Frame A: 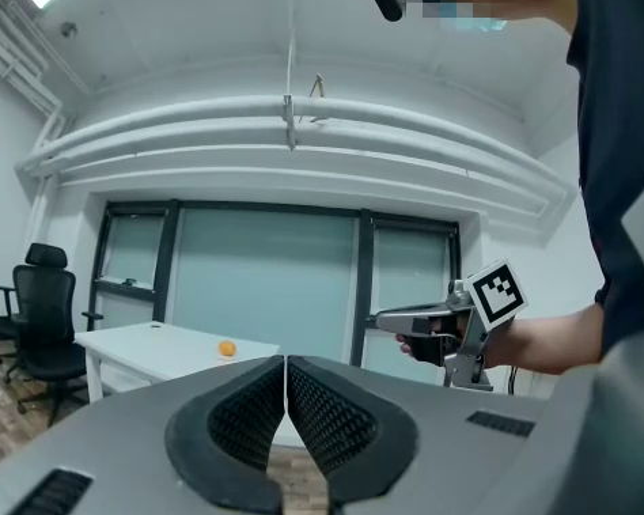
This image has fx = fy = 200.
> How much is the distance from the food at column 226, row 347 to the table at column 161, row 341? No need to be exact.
~15 in
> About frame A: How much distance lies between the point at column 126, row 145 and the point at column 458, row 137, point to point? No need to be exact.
~89 in
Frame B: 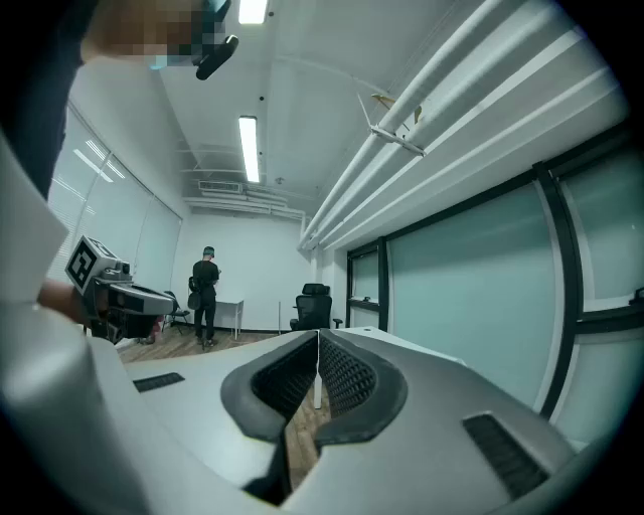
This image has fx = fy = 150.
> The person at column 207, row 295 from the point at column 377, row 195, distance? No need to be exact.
~115 in
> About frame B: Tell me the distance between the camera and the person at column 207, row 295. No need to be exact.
~86 in
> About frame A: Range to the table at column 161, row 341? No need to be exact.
~32 in
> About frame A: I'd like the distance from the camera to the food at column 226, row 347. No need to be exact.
~33 in
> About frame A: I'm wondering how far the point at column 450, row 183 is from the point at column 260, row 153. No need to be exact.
~60 in
